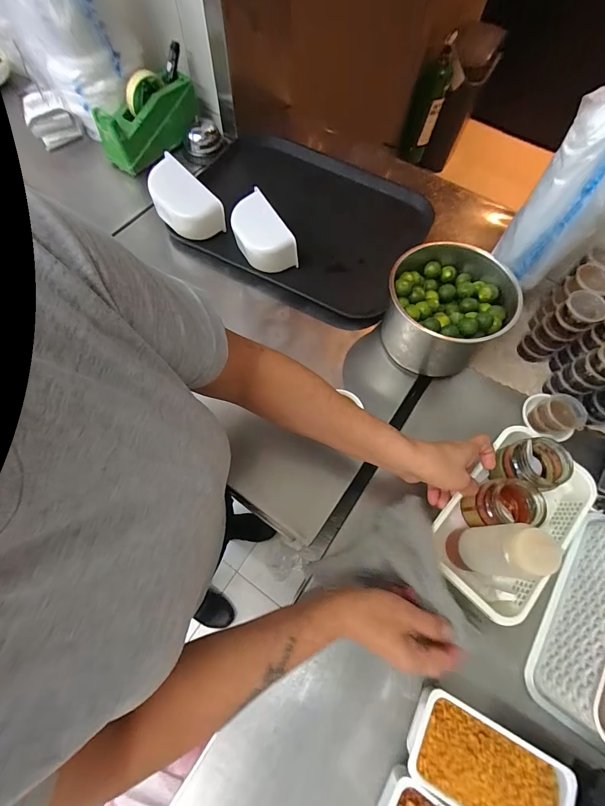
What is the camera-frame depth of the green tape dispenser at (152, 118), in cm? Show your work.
Opposite edges: (103, 149), (195, 97)
Actual size across the line of sight ≈ 21.3 cm
Apparent size = √((195 - 103)² + (149 - 97)²) = 106 px
Focal length ≈ 340 px
Depth = focal length · actual size / apparent size = 340 · 21.3 / 106 = 68.3 cm
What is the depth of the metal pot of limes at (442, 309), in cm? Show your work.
Opposite edges: (386, 310), (521, 309)
Actual size across the line of sight ≈ 21.2 cm
Apparent size = √((521 - 386)² + (310 - 309)²) = 135 px
Depth = focal length · actual size / apparent size = 340 · 21.2 / 135 = 53.4 cm
